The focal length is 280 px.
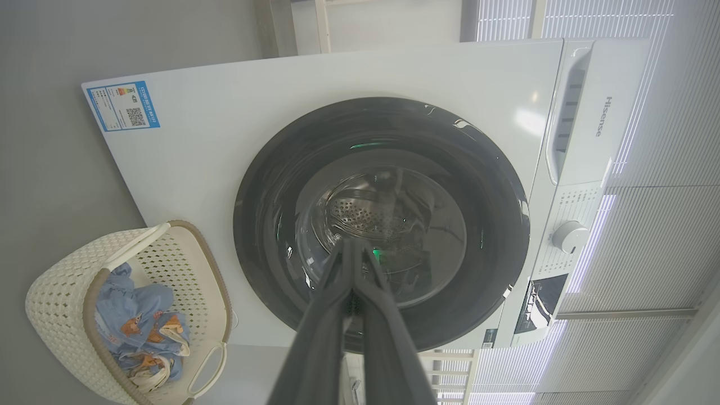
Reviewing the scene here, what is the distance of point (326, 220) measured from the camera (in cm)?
53.4

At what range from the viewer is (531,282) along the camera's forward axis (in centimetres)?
52.8

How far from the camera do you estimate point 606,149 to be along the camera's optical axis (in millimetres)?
406

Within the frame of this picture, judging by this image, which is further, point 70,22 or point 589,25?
point 589,25

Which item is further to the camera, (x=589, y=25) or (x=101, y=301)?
(x=589, y=25)

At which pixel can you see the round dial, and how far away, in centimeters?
[569, 235], 45.9 centimeters

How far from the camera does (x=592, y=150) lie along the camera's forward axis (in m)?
0.407

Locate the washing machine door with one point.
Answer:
(270, 242)

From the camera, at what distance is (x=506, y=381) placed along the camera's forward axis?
2.181m

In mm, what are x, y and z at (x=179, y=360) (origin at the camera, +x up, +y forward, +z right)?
(-268, 502, -337)

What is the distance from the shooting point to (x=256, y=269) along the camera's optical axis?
1.615 ft

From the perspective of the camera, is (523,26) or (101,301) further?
(523,26)

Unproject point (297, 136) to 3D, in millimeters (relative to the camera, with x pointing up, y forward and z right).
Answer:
(112, 386, -89)

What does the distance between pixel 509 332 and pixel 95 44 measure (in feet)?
3.161

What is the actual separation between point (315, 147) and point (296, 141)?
0.091 ft

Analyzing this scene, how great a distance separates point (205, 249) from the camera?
0.520 meters

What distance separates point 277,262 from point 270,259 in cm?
1.5

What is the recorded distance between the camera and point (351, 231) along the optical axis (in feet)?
1.781

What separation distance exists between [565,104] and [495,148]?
0.119 meters
